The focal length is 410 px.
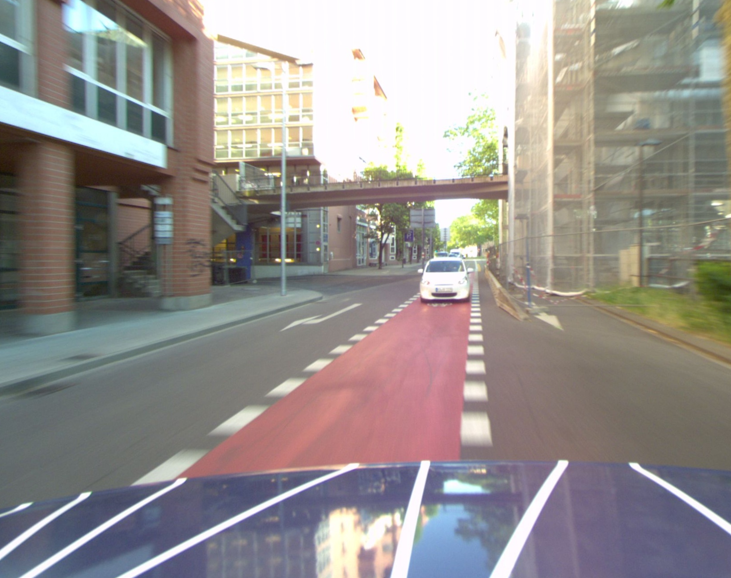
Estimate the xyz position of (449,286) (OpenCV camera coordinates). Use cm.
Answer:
(295, -8, 1358)

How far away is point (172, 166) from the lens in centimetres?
1149

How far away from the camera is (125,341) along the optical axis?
8794 millimetres

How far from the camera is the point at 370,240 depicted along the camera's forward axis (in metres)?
45.9

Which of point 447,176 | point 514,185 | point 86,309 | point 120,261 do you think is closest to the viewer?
point 86,309

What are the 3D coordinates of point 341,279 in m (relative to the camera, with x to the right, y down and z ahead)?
(-1.36, -0.68, 27.54)

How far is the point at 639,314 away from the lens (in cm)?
876

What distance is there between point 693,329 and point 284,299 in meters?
12.5

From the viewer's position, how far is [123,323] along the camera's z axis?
10829 millimetres

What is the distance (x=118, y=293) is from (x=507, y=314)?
12758mm

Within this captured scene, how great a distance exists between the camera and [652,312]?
319 inches

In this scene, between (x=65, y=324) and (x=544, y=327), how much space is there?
9717 millimetres

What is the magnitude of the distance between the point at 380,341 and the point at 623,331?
16.5 feet

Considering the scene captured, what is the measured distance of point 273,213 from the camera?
32.0 meters

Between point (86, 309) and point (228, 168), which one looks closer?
point (86, 309)

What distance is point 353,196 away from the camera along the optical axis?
24170mm

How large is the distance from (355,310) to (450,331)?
186 inches

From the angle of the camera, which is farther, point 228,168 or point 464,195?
point 228,168

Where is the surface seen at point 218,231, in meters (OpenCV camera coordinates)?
(-5.43, -2.25, 16.46)

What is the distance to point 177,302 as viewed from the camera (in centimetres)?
1190

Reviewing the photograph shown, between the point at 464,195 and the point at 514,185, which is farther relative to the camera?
the point at 464,195

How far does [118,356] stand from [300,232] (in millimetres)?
31494

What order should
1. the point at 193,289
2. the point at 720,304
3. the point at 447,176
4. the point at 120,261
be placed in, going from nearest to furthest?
the point at 720,304 → the point at 193,289 → the point at 120,261 → the point at 447,176
